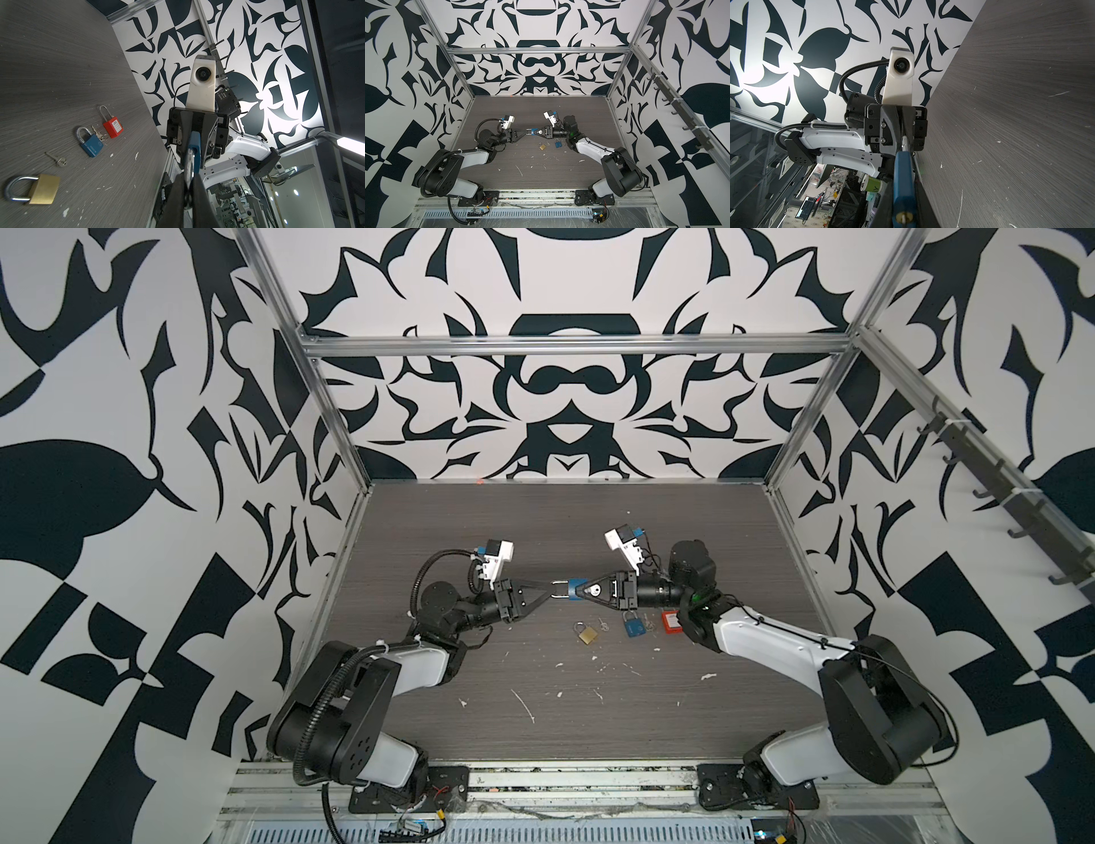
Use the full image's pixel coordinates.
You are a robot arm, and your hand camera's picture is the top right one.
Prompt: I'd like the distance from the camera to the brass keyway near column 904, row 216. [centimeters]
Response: 6.2 cm

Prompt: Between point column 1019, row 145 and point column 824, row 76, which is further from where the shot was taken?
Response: point column 824, row 76

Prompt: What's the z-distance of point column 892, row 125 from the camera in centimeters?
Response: 14.5 cm

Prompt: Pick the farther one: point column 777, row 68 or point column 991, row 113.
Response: point column 777, row 68

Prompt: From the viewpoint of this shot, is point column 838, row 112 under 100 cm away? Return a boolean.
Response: true

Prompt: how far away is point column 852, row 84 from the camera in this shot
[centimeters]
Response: 63.9 cm

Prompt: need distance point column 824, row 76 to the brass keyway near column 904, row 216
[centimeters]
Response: 69.9 cm

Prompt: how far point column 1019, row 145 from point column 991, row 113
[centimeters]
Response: 9.5 cm

